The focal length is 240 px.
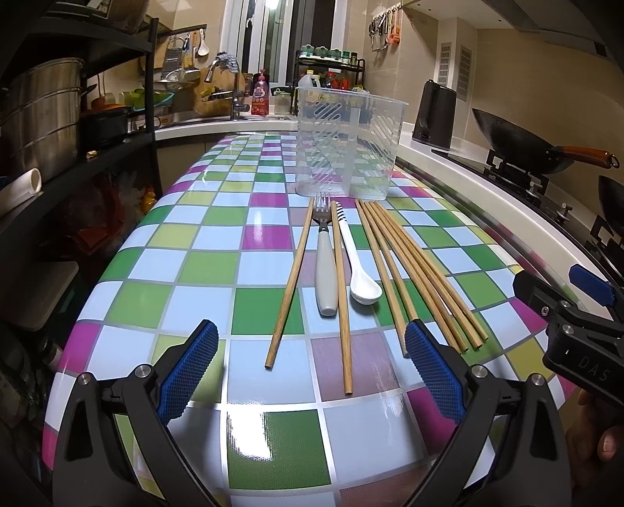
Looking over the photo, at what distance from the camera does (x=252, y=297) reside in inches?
6.69

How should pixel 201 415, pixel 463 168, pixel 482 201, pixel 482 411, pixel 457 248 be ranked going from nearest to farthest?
pixel 482 411, pixel 201 415, pixel 457 248, pixel 482 201, pixel 463 168

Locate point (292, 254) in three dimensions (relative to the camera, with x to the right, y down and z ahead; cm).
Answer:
(-1.8, 0.0, 21.9)

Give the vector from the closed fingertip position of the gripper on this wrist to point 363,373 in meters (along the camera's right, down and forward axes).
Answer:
(0.030, 0.036, -0.003)

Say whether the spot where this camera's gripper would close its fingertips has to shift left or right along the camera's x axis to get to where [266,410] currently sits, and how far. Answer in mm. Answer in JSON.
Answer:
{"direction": "left", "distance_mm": 24}

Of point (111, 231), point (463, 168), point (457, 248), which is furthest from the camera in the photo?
point (111, 231)

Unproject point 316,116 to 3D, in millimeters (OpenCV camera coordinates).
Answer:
(5, -176, 272)

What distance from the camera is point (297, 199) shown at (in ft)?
1.055

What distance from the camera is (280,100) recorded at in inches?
46.68

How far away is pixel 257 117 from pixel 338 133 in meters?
1.092

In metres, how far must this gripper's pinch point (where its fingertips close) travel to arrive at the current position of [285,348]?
0.029

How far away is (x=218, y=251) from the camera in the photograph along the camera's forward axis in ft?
0.688

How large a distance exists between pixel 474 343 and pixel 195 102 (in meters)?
1.513

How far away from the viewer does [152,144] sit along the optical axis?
69.9 cm

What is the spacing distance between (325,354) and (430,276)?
0.127 metres

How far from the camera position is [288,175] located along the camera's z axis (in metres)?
0.404

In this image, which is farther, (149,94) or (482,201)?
(149,94)

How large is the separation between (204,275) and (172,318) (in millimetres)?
49

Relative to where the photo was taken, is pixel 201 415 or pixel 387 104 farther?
pixel 387 104

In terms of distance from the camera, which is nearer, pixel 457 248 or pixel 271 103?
pixel 457 248

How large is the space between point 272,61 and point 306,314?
159.9cm

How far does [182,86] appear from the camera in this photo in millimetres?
916

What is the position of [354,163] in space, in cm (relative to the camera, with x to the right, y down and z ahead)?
(5.9, -12.6, 31.7)

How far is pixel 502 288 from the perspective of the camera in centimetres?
19.5

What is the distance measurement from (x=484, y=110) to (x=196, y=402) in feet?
4.253

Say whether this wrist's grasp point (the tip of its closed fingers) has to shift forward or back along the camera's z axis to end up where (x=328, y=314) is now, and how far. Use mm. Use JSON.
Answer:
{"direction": "forward", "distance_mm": 30}

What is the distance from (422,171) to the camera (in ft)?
1.625
